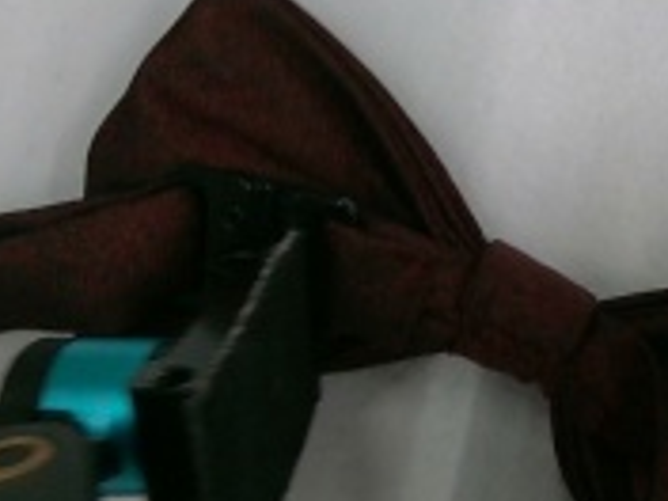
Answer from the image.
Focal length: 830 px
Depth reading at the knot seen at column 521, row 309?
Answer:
About 0.091m
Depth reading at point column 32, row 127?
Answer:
About 0.129m
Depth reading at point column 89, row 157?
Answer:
About 0.114m
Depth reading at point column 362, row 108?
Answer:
About 0.097m
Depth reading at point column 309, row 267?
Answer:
About 0.095m
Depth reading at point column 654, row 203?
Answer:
About 0.114m
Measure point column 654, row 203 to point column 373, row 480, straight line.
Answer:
About 0.056m
